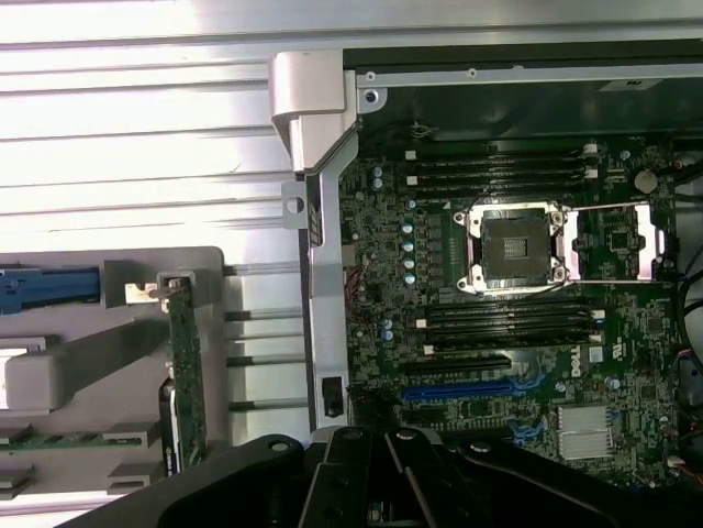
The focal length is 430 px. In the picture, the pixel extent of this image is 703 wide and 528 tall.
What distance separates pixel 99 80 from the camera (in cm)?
36.6

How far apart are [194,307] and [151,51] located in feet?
0.73

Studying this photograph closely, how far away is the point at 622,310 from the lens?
36.7 cm

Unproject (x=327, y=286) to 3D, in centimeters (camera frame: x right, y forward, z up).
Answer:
(-1.1, 21.3, -0.9)

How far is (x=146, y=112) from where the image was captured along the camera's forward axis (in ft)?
1.21

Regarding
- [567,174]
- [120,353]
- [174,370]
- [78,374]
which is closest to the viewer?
[78,374]

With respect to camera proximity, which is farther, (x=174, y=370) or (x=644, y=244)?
(x=644, y=244)

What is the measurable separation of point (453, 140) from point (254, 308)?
0.22 metres

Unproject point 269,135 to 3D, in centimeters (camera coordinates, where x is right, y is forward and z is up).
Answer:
(-7.0, 37.2, 11.5)

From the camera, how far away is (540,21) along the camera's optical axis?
36.6cm

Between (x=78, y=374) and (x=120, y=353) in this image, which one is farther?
(x=120, y=353)

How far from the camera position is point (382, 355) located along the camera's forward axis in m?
0.36

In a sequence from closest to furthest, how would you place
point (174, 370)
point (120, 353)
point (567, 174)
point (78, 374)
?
point (78, 374) → point (174, 370) → point (120, 353) → point (567, 174)

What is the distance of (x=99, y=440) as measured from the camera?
349 millimetres

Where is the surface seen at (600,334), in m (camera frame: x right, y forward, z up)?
(0.212, 0.365, -0.056)

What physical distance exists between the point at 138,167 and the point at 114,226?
0.06 m

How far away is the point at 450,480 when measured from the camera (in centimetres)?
8.6

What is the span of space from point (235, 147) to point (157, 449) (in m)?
0.27

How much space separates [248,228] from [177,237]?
0.06 meters

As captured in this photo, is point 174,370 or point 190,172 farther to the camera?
point 190,172

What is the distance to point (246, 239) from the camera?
37.5cm

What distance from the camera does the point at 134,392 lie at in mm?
371

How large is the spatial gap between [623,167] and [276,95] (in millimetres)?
309
